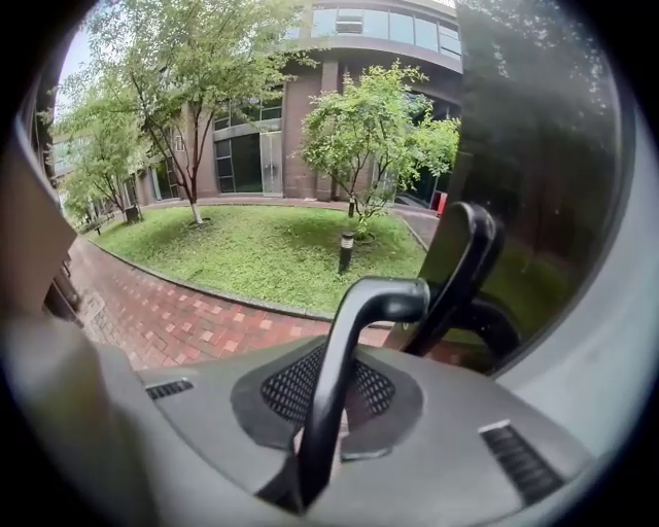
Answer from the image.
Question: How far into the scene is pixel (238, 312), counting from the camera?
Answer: 1.34m

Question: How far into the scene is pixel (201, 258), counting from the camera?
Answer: 1.99m

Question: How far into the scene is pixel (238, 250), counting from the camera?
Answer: 2.24m

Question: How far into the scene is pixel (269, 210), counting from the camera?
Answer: 4.14m

